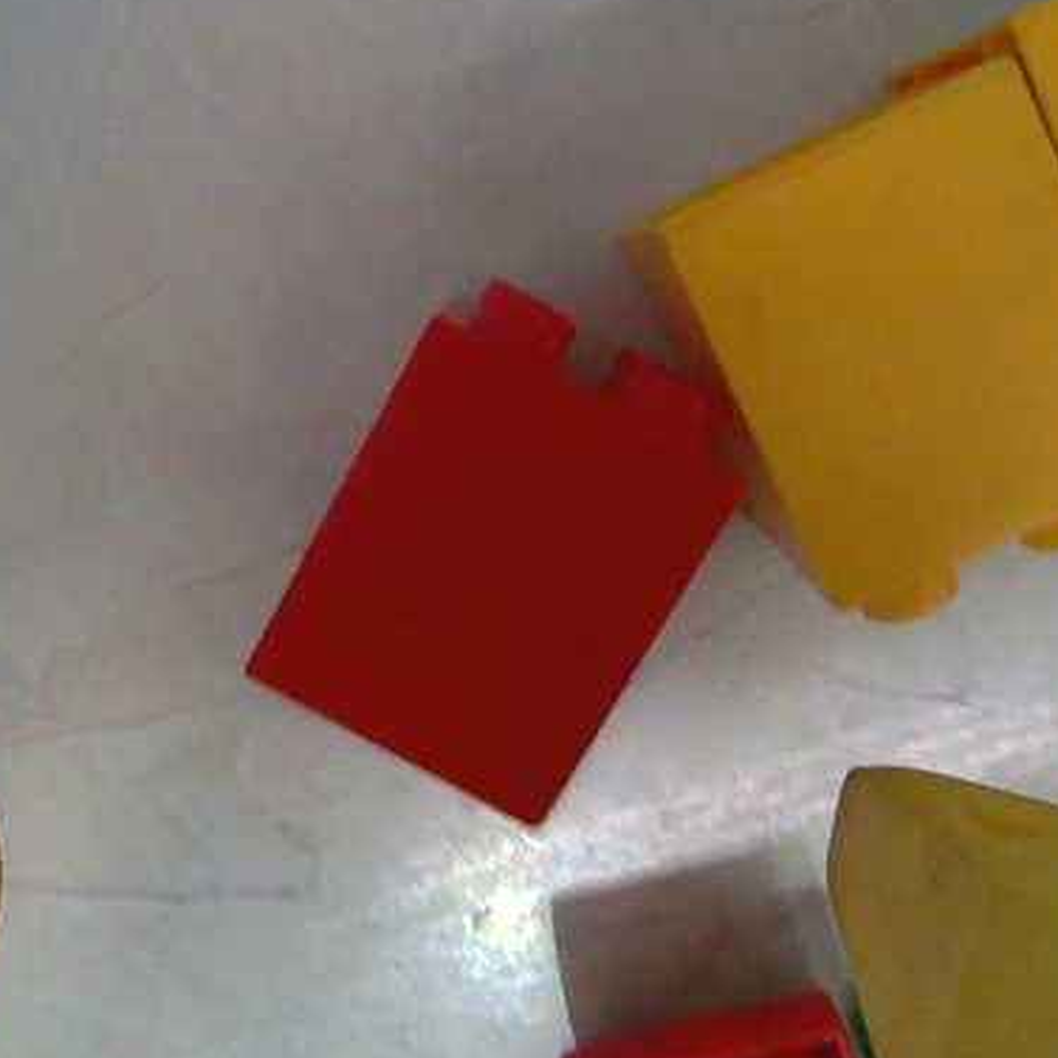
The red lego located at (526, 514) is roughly 0.031 m across.
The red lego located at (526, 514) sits 0.100 m from the camera.
